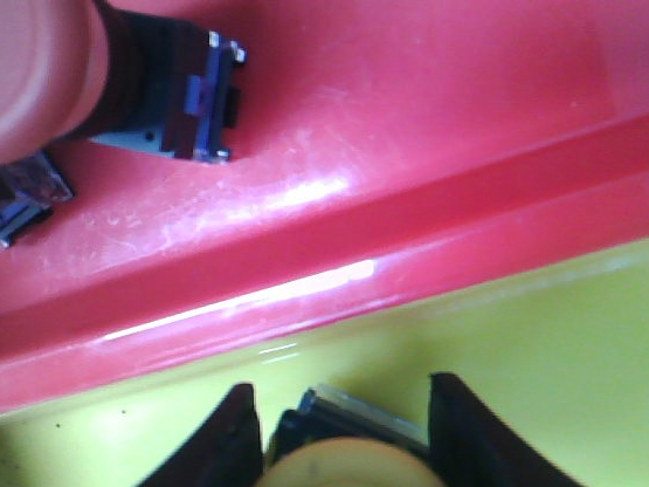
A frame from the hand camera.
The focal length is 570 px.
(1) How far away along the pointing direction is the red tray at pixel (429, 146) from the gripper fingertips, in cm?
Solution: 5.4 centimeters
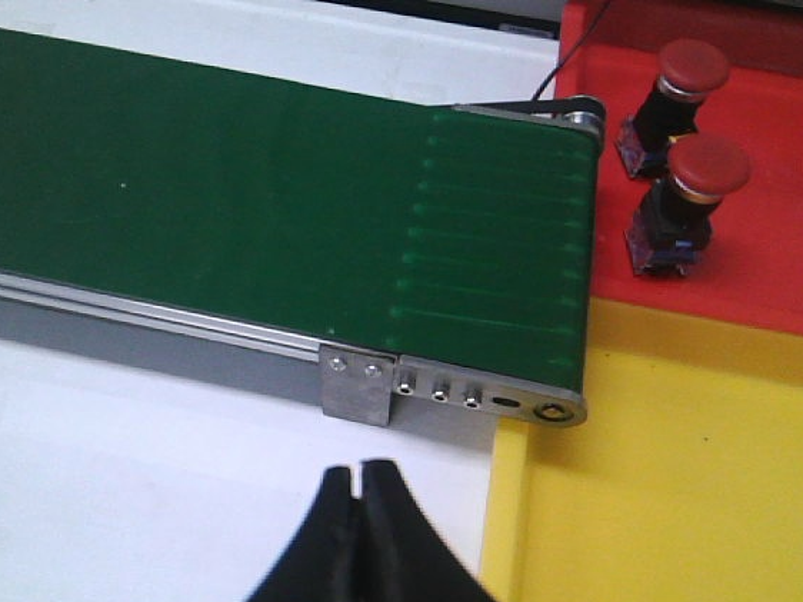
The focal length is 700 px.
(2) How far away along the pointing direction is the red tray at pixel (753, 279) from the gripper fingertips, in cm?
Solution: 28.7 centimeters
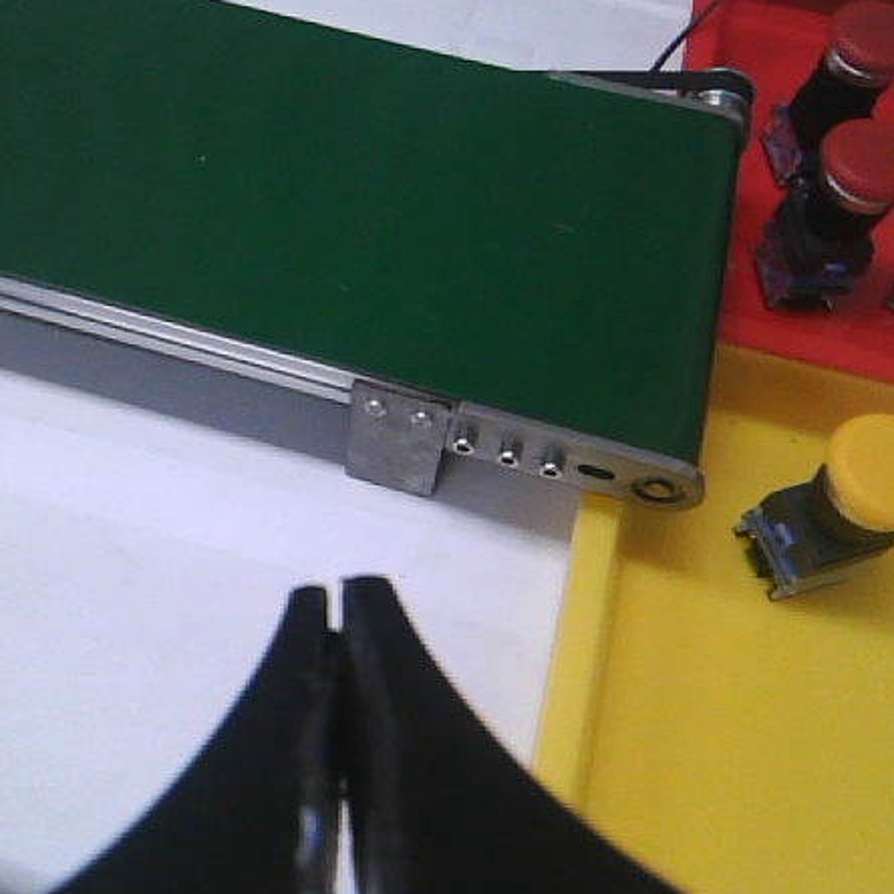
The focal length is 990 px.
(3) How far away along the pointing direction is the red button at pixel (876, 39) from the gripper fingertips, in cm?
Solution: 32.0 centimeters
